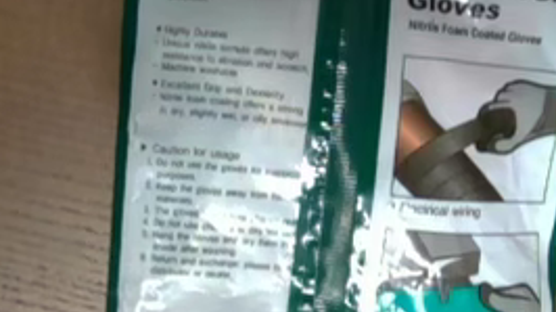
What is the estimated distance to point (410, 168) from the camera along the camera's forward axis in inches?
7.49

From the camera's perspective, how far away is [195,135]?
190mm

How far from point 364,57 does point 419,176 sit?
0.036 meters

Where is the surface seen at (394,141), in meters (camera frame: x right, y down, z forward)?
(0.031, -0.004, 0.189)

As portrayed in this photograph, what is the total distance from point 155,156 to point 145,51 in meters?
0.030

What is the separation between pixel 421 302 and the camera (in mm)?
197

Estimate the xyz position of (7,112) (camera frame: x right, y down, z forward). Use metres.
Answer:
(-0.081, -0.013, 0.197)

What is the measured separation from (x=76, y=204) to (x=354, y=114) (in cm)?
8.7

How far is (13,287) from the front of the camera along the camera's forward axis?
0.205 meters

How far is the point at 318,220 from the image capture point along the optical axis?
192mm

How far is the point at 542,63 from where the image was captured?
19.5 cm

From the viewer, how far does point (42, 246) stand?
0.203 meters

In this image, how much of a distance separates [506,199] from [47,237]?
136 millimetres

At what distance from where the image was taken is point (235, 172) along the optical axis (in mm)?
191

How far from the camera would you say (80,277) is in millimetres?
205

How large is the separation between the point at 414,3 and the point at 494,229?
68mm

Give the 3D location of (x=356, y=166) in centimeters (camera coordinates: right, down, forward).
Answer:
(2.1, 0.3, 18.9)

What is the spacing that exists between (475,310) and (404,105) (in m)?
0.063
